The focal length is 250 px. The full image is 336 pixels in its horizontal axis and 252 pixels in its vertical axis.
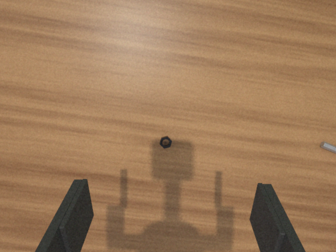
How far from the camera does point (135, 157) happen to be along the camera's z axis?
222 mm

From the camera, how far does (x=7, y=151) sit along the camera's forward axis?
214 millimetres

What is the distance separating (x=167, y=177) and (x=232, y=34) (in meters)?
0.14

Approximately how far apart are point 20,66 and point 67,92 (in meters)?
0.04

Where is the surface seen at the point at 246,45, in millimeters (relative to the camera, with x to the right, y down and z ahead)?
(68, -70, 215)

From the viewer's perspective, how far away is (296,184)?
236 mm

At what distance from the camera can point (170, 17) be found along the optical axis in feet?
0.68

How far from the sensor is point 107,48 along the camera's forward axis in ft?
0.68

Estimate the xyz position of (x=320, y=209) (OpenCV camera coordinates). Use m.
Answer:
(0.148, 0.080, 0.241)

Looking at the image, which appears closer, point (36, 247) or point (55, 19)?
point (55, 19)

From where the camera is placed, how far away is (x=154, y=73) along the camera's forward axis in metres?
0.21

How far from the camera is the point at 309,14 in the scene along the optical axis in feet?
0.70

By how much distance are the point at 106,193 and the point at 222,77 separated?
0.15m

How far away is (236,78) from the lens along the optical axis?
218mm

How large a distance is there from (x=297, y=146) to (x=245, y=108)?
0.06 metres

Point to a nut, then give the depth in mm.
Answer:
[165,146], 219 mm
